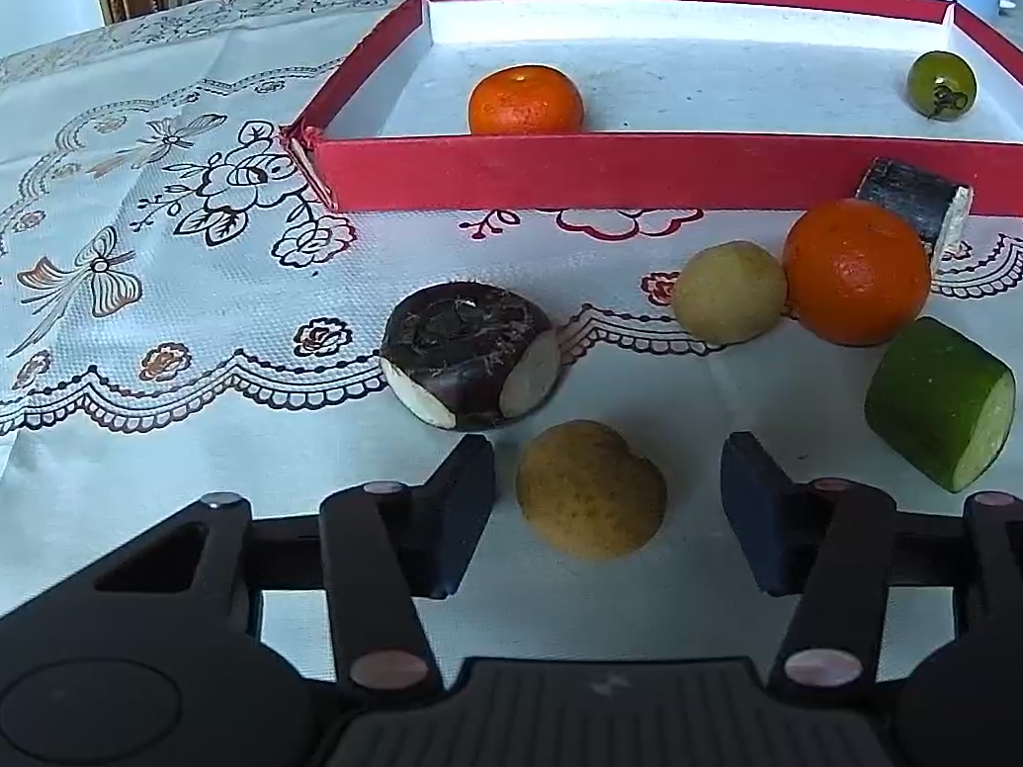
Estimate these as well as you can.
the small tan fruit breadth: 3.2 cm
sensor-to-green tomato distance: 30.7 cm
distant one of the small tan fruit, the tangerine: the tangerine
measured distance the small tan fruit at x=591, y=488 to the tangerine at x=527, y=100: 16.8 cm
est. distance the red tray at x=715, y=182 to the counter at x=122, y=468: 20.6 cm
